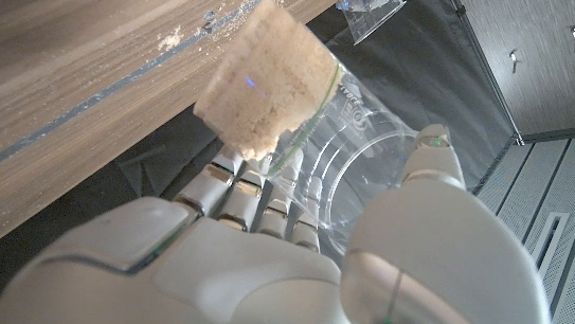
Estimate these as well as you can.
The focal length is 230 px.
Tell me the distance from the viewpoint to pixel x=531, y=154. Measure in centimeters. 176.8 centimeters
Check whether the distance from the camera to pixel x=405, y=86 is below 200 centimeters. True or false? true
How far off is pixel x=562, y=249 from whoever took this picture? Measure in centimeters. 117.7 centimeters
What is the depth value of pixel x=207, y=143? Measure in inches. 22.4 inches
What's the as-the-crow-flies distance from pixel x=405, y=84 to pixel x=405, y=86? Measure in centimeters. 0.7 centimeters
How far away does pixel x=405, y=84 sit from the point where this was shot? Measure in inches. 31.6 inches
